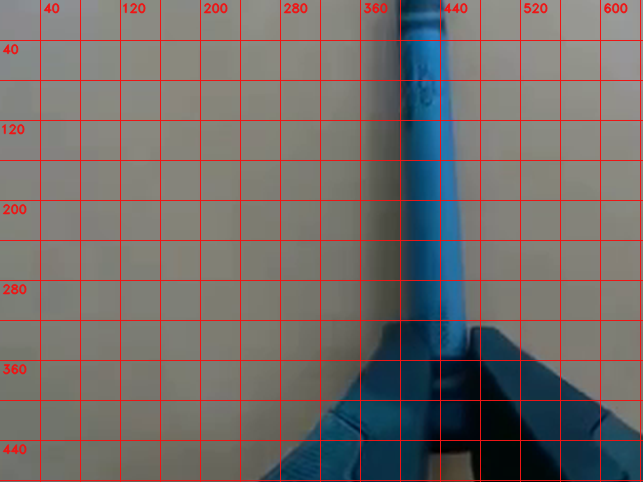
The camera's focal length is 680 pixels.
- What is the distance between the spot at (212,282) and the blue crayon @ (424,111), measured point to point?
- 3.9 centimeters.
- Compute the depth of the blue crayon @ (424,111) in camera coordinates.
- 9.5 centimeters.
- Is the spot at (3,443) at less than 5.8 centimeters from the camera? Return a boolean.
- False
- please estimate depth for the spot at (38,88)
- 10.6 centimeters.
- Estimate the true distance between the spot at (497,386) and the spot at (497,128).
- 4.1 centimeters.
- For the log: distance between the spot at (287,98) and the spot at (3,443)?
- 6.3 centimeters.
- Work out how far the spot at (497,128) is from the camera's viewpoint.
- 10.1 centimeters.
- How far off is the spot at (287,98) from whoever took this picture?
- 10.3 centimeters.
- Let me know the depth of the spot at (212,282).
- 10.0 centimeters.
